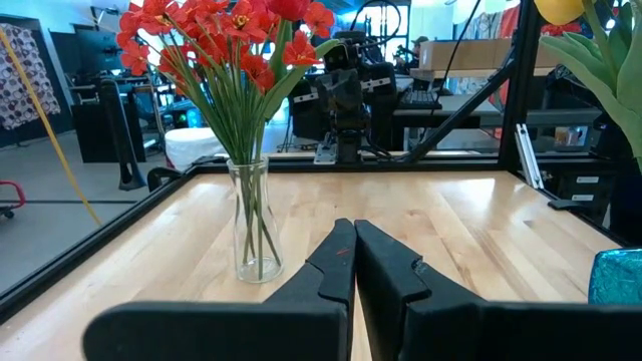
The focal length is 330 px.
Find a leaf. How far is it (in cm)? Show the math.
Position in the image: (567, 48)
Edge pixels: (549, 36), (613, 80)
Size in pixels = √((613 − 549)² + (80 − 36)²) = 78 px
True size ≈ 5.2 cm
Distance from the camera = focal length × true size ÷ size in pixels = 330 × 5.2 ÷ 78 = 22.0 cm
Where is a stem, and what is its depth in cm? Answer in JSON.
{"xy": [592, 15], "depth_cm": 21.1}
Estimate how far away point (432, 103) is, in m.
1.17
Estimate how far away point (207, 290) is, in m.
0.38
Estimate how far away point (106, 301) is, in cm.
36.2
